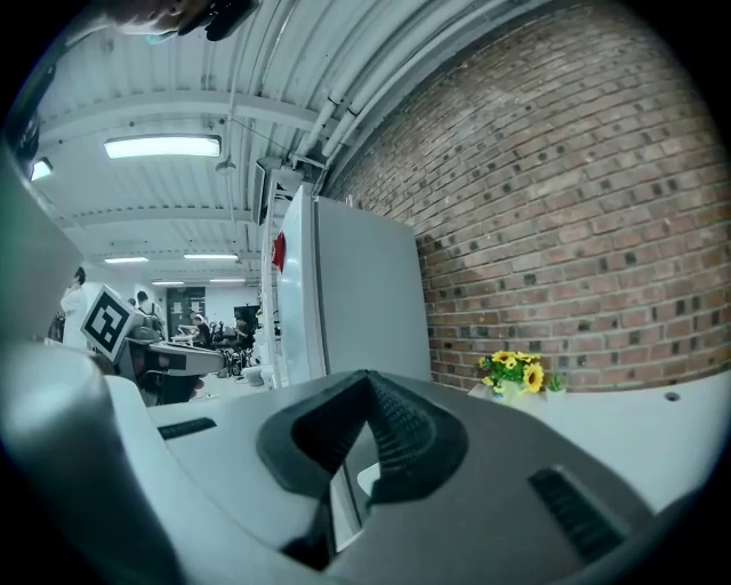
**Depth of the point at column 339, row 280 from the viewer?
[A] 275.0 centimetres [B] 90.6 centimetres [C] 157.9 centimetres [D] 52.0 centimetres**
D

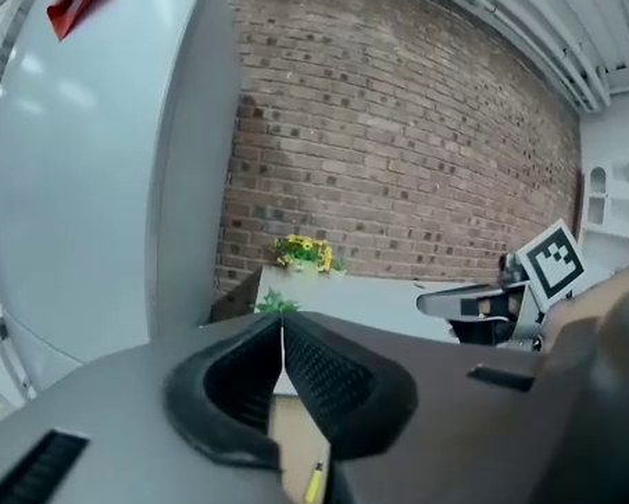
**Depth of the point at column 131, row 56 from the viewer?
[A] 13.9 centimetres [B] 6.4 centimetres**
A

